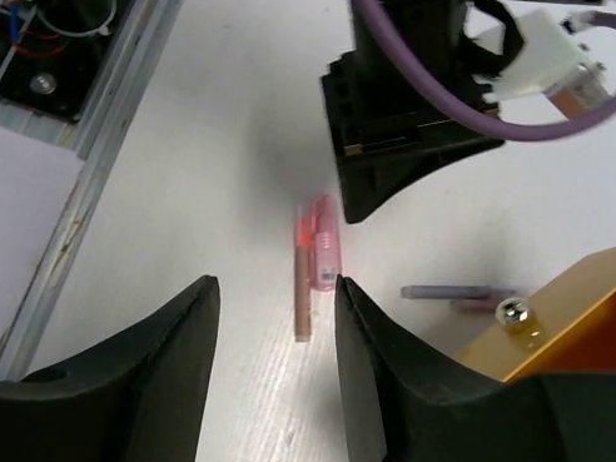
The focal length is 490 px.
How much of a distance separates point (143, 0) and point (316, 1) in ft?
0.56

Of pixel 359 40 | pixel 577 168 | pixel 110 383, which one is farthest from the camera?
pixel 577 168

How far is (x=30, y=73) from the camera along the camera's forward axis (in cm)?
41.3

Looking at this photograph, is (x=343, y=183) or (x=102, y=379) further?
(x=343, y=183)

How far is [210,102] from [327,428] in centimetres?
30.2

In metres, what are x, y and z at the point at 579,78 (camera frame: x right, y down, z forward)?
(0.148, -0.083, 0.268)

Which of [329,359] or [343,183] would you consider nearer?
[343,183]

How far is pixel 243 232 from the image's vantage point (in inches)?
16.69

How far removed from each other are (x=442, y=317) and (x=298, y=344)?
0.13 m

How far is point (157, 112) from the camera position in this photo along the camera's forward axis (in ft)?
1.43

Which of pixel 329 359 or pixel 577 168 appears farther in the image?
pixel 577 168

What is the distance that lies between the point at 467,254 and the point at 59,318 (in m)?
0.36

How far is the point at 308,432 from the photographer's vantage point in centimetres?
39.4

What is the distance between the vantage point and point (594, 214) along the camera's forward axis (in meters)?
0.50

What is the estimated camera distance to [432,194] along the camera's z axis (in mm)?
469

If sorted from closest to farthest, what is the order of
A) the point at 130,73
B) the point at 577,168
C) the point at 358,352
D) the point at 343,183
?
1. the point at 358,352
2. the point at 343,183
3. the point at 130,73
4. the point at 577,168

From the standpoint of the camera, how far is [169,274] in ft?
1.32

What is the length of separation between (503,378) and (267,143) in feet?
0.94

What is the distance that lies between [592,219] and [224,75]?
1.283 ft

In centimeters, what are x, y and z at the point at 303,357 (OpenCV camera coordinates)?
(-0.4, 10.5, 40.8)

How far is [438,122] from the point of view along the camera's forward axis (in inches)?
10.84

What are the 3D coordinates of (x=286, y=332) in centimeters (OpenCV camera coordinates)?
(-1.9, 8.5, 41.0)

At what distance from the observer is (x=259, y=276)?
16.44 inches
